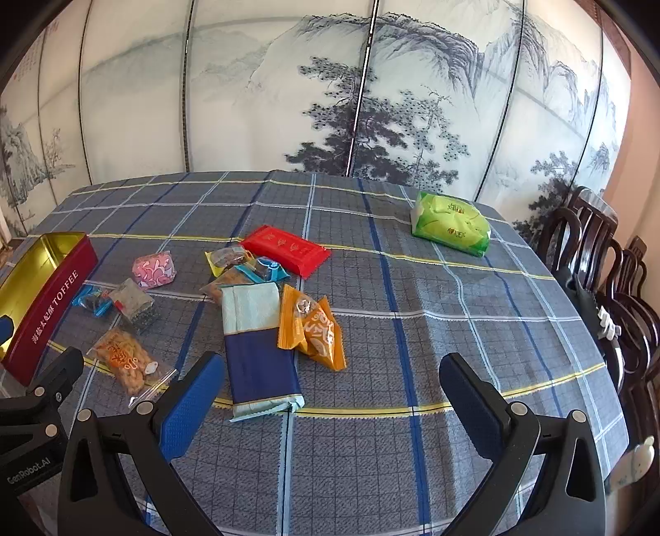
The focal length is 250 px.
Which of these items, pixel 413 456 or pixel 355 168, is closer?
pixel 413 456

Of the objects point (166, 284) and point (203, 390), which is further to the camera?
point (166, 284)

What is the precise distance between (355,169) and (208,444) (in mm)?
714

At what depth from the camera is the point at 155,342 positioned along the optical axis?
201 millimetres

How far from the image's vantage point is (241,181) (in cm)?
49.0

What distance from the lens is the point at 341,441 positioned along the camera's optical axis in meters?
0.167

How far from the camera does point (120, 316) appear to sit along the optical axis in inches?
8.31

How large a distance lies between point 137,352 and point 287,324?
14.4cm

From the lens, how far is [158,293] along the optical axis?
0.803 ft

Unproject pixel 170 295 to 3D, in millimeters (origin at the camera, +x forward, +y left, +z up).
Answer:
(247, 183, -18)

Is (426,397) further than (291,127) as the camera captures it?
No

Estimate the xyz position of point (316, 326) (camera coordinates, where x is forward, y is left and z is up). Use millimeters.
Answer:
(206, 12, -39)

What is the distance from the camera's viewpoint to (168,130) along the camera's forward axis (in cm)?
55.2

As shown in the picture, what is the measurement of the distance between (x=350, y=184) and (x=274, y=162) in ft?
0.900

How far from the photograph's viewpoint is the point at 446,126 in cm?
60.2

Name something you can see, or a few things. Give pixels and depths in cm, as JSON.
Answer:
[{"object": "green packet", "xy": [452, 227], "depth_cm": 36.8}, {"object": "orange packet", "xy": [312, 328], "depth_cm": 20.6}, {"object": "red flat packet", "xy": [287, 250], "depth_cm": 31.0}]

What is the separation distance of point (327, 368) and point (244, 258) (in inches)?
6.17

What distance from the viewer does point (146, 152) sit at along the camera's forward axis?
583 millimetres
